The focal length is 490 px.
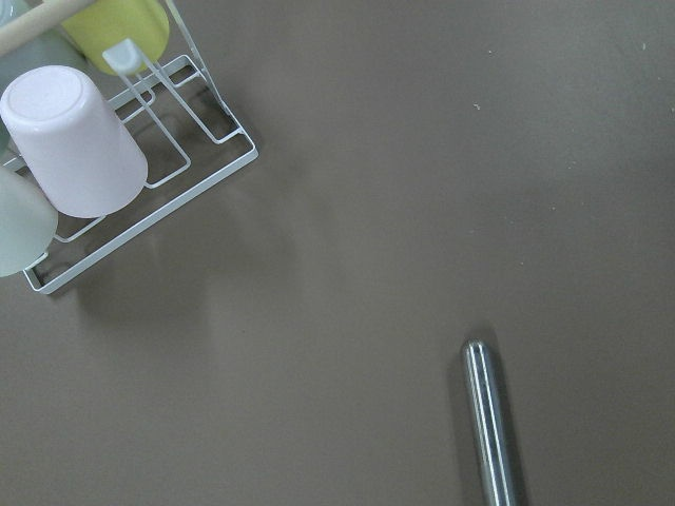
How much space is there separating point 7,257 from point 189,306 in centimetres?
13.6

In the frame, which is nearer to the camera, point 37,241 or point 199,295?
point 37,241

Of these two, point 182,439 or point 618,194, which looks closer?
point 182,439

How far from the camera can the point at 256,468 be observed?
1.238ft

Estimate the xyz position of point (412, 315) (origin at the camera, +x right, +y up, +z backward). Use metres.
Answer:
(0.062, -0.049, -0.405)

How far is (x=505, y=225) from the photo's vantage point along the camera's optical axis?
1.388ft

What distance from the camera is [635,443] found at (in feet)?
1.21

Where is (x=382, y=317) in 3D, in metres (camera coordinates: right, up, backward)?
(0.037, -0.051, -0.405)

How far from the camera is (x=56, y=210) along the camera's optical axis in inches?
14.11

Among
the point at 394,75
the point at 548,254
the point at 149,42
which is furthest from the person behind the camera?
the point at 394,75

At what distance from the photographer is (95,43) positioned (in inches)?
14.39

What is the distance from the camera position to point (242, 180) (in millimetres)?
448

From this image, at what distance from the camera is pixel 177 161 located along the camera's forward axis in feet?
1.49

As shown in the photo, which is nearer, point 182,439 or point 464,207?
point 182,439

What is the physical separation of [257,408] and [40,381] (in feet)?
0.60

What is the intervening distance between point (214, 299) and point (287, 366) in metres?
0.09

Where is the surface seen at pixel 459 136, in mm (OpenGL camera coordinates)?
(111, 109, -450)

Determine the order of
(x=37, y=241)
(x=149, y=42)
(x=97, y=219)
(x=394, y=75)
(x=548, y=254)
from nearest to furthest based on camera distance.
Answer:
(x=37, y=241) < (x=149, y=42) < (x=548, y=254) < (x=97, y=219) < (x=394, y=75)

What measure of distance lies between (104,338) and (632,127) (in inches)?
19.68

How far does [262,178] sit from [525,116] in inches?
9.81

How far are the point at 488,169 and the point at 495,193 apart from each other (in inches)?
0.94

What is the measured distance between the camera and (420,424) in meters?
0.38

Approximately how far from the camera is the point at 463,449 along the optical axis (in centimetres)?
37.3
